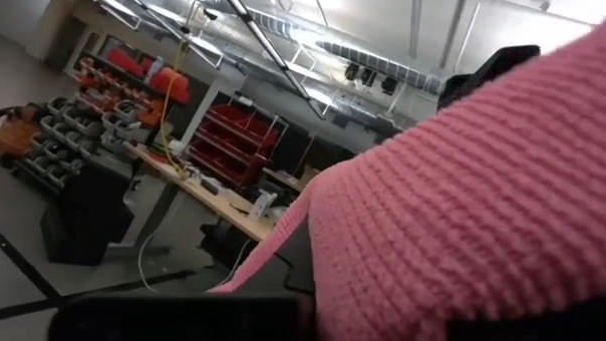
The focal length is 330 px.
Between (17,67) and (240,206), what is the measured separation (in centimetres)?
407.8

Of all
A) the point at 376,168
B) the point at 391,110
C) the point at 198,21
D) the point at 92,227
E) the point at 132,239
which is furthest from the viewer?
the point at 198,21

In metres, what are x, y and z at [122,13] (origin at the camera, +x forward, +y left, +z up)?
(4.761, 2.661, 2.318)

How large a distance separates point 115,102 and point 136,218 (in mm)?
998

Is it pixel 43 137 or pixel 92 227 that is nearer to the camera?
pixel 92 227

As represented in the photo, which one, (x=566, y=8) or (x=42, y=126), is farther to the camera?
(x=42, y=126)

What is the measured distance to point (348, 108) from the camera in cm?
485.6

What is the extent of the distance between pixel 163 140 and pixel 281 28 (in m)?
2.410

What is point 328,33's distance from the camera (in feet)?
12.876

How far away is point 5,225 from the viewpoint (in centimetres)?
207.3

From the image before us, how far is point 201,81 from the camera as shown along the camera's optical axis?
5031 millimetres

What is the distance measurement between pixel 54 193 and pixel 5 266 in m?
1.024

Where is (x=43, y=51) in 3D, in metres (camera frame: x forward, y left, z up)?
(4.560, 3.689, 1.690)

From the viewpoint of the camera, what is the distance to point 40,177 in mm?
2686

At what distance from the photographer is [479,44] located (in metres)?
3.100

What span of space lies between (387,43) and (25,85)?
4455 millimetres

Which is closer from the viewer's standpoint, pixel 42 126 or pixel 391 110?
pixel 42 126

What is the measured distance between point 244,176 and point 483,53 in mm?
3152

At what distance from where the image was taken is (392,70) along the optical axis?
3.841 m

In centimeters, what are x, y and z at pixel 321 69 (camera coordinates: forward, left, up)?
(467.5, -26.4, 144.3)

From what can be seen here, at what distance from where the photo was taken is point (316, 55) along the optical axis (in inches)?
184.33

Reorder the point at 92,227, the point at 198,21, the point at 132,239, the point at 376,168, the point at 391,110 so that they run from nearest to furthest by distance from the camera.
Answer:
the point at 376,168, the point at 92,227, the point at 132,239, the point at 391,110, the point at 198,21

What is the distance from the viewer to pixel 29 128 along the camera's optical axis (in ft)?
9.398
